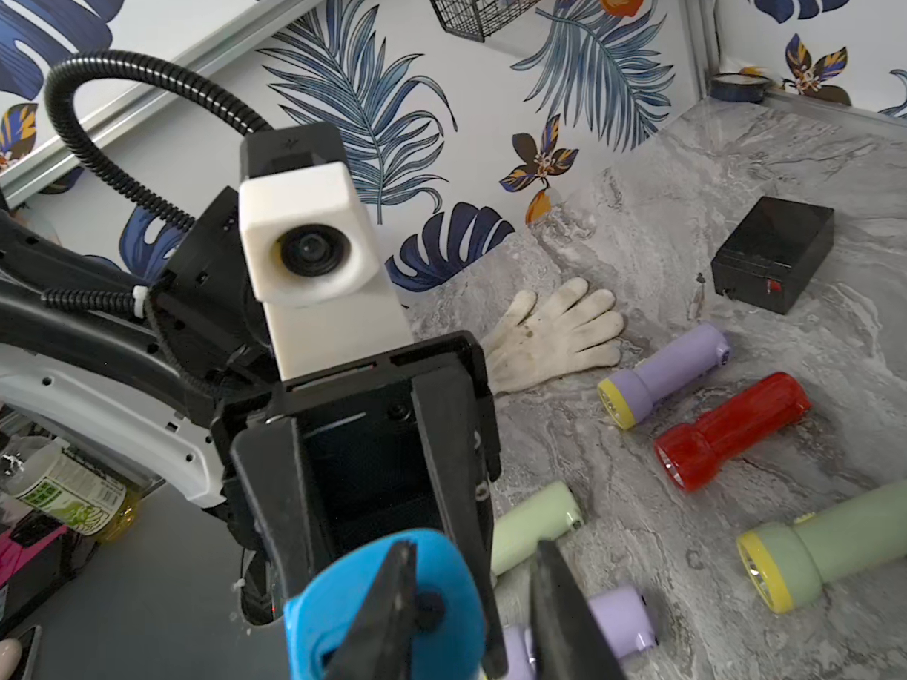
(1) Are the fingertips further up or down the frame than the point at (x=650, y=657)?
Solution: up
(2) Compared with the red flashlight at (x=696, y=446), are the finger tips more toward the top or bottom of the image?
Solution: bottom
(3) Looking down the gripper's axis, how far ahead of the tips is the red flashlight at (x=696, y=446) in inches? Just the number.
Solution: 9.4
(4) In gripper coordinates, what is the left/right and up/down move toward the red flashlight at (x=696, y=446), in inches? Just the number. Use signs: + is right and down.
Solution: 6.7, 7.6
